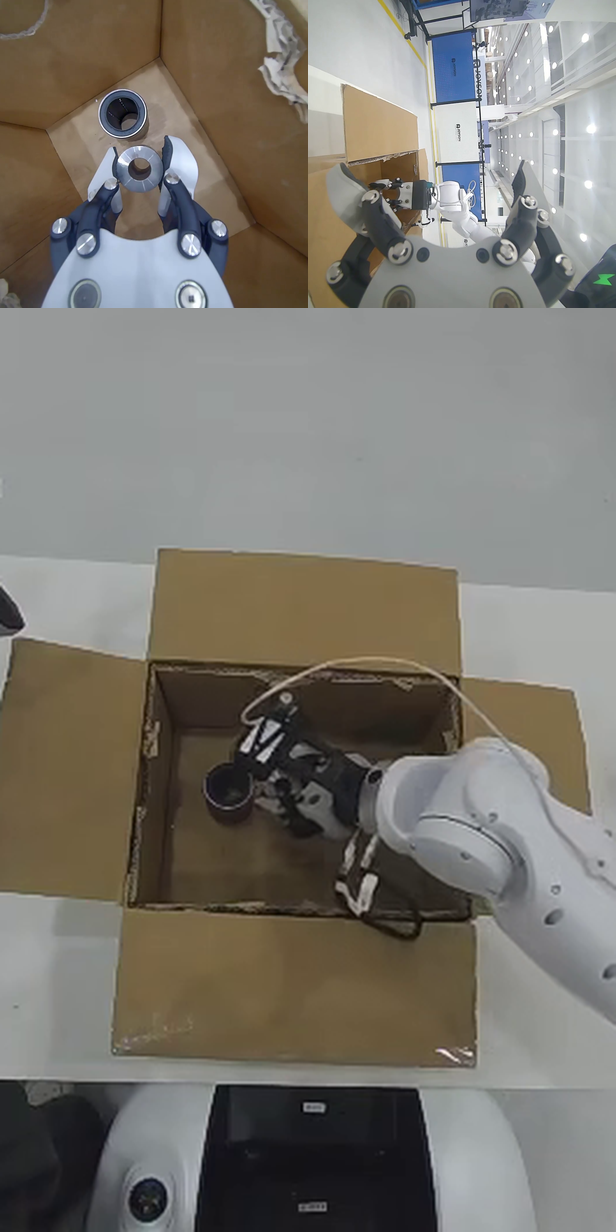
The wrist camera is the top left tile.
What's the range from the camera to the spot at <264, 179>? Use cm.
Answer:
13.5 cm.
Depth reading at the dark bore at pixel <116, 110>? Use cm.
Answer:
16.2 cm.
I want to know how far the spot at <123, 24> is from the dark bore at pixel <116, 110>. Use cm.
Answer:
8.5 cm.
How far is the spot at <234, 121> from the spot at <214, 77>? Use cm.
Answer:
4.5 cm.
For the spot at <211, 160> and the spot at <214, 77>, which is farther from the camera?
Answer:
The spot at <211, 160>.
In this picture, how far from the camera is the spot at <234, 121>? Use cm.
Answer:
13.1 cm.
What distance is the spot at <228, 177> from the camera at? Use cm.
Answer:
20.6 cm.
